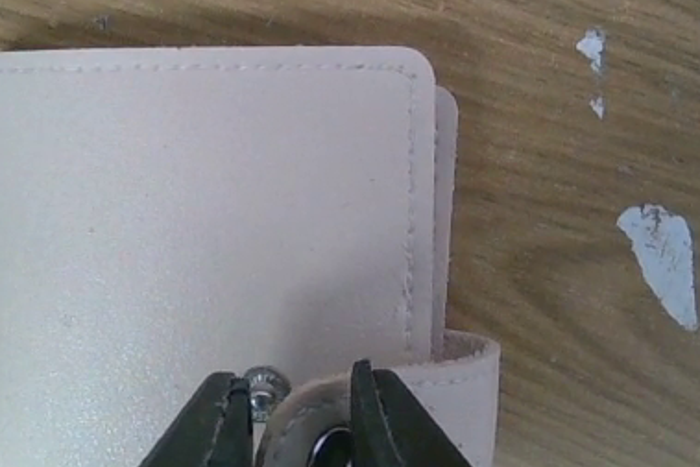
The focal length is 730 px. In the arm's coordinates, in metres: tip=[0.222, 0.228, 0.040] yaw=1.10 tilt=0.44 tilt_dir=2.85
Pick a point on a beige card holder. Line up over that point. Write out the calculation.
Beige card holder: pixel (191, 213)
Spot straight below the gripper: (316, 350)
Gap right in the picture ≈ -0.017 m
Gap up in the picture ≈ 0.025 m
Picture right, in the arm's axes = (cos(yaw), sin(yaw)) = (cos(1.10), sin(1.10)) = (0.454, 0.891)
Picture up, in the arm's axes = (-sin(yaw), cos(yaw)) = (-0.891, 0.454)
Move = gap right · picture right + gap up · picture up = -0.017 · (0.454, 0.891) + 0.025 · (-0.891, 0.454) = (-0.030, -0.004) m
Target = tip + move = (0.222, 0.228) + (-0.030, -0.004) = (0.192, 0.224) m
Distance to move = √((-0.030)² + (-0.004)²) = 0.030 m
Lined up before moving (within 0.02 m)? 0.030 ≥ 0.02, so no
